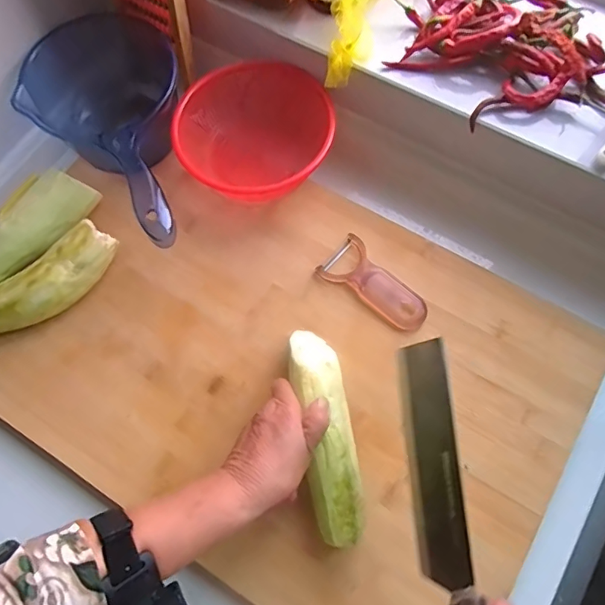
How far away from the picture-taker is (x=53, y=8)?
20.36 inches

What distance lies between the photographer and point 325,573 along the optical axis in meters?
0.418

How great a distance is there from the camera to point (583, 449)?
0.480 meters

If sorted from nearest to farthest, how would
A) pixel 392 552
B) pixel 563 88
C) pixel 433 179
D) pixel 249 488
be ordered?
pixel 249 488
pixel 392 552
pixel 563 88
pixel 433 179

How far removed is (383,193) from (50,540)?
0.560 metres

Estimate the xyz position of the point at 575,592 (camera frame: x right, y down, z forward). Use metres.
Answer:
(0.251, 0.267, 0.425)

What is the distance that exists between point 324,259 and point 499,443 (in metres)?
0.258

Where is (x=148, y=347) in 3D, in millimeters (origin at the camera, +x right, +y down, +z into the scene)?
(-163, 48, 499)

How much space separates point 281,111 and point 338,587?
0.495 metres

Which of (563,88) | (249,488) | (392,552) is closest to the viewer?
(249,488)

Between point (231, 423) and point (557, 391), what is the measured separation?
1.070 feet

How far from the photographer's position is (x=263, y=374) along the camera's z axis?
19.15 inches

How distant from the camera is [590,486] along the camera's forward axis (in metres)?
0.457

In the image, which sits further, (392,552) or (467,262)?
(467,262)

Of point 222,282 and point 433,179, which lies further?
point 433,179

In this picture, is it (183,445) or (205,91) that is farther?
(205,91)

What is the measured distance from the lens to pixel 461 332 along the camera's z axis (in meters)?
0.488

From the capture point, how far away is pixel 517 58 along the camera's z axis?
1.559ft

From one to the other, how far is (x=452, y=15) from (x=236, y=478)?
488 millimetres

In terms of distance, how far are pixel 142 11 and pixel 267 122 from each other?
0.589 feet

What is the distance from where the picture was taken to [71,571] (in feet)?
0.963

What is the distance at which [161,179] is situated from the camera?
1.873ft

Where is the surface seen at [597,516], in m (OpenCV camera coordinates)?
(0.282, 0.204, 0.444)
